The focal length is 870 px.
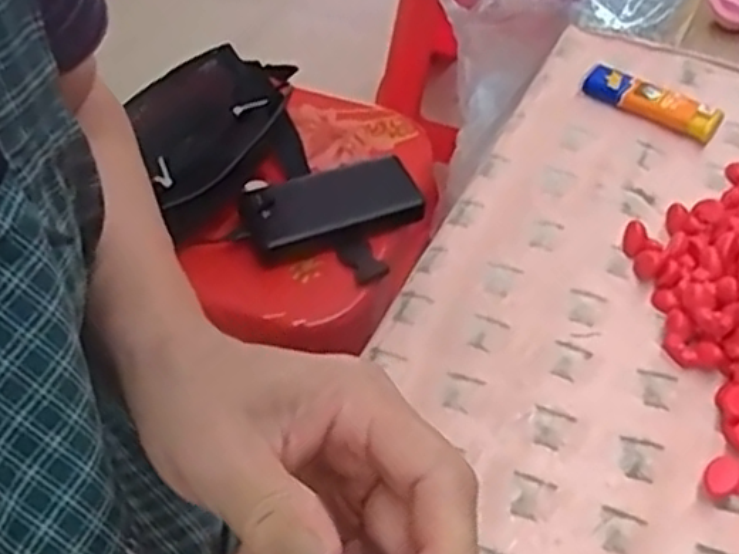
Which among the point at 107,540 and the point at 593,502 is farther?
the point at 593,502

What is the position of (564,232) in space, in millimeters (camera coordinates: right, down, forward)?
(100, -23, 449)

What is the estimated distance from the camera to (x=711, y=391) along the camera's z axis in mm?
395

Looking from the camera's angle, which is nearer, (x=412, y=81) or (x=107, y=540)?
(x=107, y=540)

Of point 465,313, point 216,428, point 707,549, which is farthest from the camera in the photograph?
point 465,313

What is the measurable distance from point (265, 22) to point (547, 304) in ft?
6.695

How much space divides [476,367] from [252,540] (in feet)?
0.623

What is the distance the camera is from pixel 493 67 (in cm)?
88.4

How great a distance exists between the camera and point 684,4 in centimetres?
60.4

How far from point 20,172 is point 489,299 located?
23.6cm

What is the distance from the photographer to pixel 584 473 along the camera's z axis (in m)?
0.366

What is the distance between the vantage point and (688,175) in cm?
48.2

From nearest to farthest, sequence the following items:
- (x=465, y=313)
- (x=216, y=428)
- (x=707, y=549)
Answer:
(x=216, y=428) < (x=707, y=549) < (x=465, y=313)

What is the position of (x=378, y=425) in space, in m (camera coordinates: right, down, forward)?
(0.003, 0.043, 0.252)

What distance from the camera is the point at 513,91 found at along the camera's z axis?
876mm

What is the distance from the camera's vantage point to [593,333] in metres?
0.409

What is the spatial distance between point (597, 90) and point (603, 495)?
263mm

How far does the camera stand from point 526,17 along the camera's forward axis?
0.904m

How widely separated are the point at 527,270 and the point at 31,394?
257mm

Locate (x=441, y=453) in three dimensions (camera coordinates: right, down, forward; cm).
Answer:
(2.0, 5.0, 24.6)

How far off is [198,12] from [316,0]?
1.043ft

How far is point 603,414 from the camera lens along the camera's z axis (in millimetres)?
383
